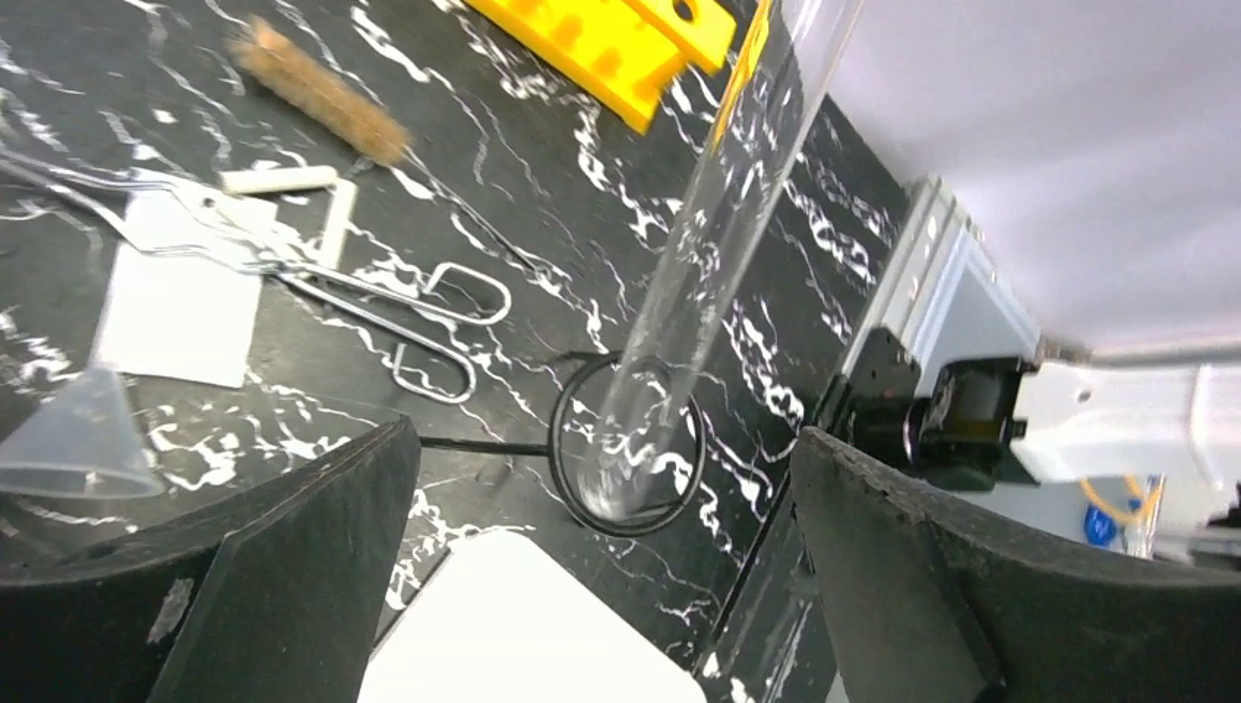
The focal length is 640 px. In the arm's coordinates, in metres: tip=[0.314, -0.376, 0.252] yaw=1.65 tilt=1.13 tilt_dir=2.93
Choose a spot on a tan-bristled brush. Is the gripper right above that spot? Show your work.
Tan-bristled brush: at (270, 57)
Going straight down, the gripper lands at: (383, 451)
Error right in the picture ≈ -0.075 m
Error up in the picture ≈ 0.194 m
Picture right, in the arm's axes = (cos(yaw), sin(yaw)) = (cos(1.65), sin(1.65)) = (-0.079, 0.997)
Picture up, in the arm's axes = (-sin(yaw), cos(yaw)) = (-0.997, -0.079)
Move = error right × picture right + error up × picture up = -0.075 × (-0.079, 0.997) + 0.194 × (-0.997, -0.079) = (-0.187, -0.090) m
Target = tip + move = (0.314, -0.376) + (-0.187, -0.090) = (0.127, -0.466) m
Length of the move = √((-0.187)² + (-0.090)²) = 0.208 m
Lined up (within 0.02 m)? 0.208 ≥ 0.02, so no
